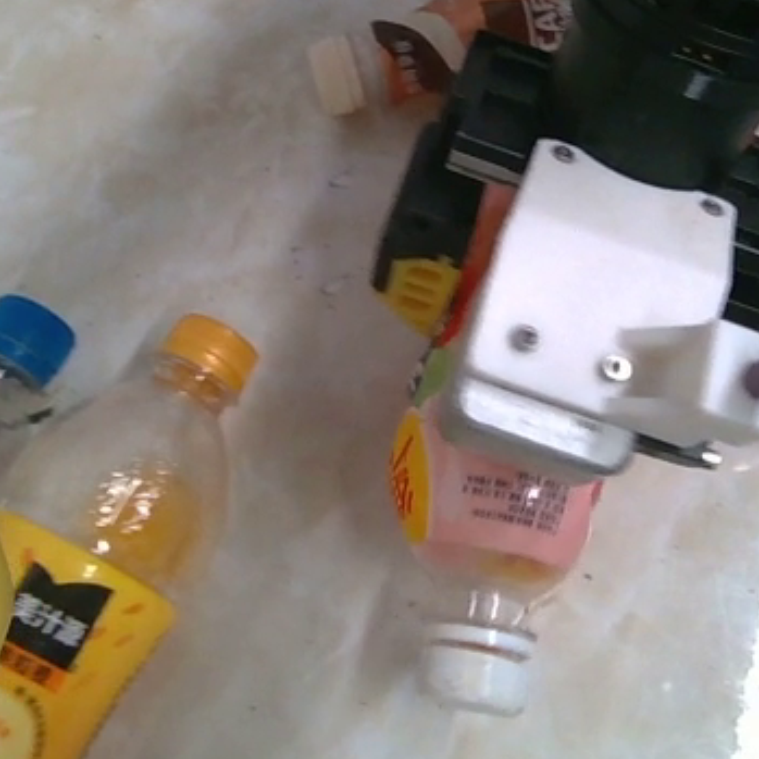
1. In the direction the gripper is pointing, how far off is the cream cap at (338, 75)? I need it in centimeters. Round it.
About 29 cm along the axis.
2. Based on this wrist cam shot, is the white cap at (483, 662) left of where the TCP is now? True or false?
False
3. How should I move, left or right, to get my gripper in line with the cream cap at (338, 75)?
That's left.
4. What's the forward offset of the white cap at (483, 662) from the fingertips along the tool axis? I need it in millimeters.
The white cap at (483, 662) is 86 mm ahead.
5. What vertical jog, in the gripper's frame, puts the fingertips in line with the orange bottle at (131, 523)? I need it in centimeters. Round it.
It's 10 cm down in the gripper's frame.
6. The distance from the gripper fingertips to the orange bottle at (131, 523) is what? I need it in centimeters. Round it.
I estimate 17 cm.
